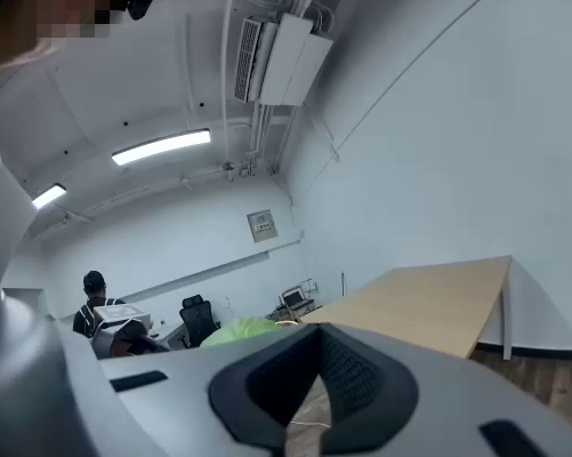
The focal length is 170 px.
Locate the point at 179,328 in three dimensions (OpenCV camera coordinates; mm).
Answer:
(-1690, 1477, 2277)

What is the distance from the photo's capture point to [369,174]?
1418 mm

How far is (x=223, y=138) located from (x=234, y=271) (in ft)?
7.086

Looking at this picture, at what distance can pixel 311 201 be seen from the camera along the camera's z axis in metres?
2.626

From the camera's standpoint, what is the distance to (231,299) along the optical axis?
287.7cm

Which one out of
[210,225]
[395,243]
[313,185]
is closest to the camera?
[395,243]

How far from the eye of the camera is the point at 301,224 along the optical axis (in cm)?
316.1

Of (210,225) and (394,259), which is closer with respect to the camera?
(394,259)

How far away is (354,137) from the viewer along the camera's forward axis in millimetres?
1468

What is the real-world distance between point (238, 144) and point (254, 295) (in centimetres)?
260.7

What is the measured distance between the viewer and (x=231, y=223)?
3.123 meters

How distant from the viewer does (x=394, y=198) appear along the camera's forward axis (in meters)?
1.218

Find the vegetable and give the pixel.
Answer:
(240, 331)

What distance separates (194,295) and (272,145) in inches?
115.33

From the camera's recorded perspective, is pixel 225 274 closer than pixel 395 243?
No

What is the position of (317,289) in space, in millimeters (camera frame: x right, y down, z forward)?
(601, 1188, 3176)

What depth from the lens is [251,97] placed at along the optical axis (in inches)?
64.64

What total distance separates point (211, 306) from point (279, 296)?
1207mm
